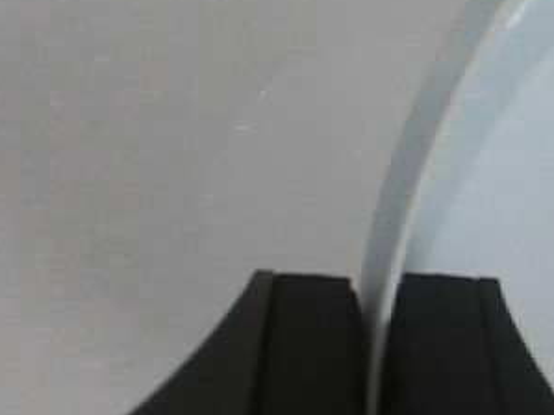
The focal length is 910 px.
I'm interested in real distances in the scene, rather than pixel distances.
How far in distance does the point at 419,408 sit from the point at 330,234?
178 mm

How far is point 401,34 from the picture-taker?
0.875 ft

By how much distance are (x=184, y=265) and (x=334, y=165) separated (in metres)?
0.051

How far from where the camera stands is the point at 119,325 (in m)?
0.258

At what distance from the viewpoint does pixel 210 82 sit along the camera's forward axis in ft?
0.851

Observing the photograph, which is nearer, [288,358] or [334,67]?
[288,358]

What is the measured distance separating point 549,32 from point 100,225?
15.5cm

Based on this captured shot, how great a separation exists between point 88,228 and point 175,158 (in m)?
0.030

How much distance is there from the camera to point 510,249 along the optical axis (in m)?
0.142

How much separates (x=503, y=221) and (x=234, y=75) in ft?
0.444

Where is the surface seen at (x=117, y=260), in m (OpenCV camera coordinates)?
(-0.043, 0.014, 0.257)

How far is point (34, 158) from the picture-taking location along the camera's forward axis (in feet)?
0.831

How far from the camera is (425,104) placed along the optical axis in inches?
5.58

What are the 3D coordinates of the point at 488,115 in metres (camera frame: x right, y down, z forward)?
(0.032, -0.014, 0.133)

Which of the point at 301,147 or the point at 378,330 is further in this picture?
the point at 301,147

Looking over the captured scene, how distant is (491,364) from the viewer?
0.095 m

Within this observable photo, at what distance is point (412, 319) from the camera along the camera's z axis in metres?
0.104

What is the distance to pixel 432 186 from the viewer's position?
13.3 cm

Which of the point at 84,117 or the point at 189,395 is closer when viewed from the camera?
the point at 189,395

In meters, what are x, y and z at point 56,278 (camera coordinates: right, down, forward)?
(-0.058, 0.019, 0.255)
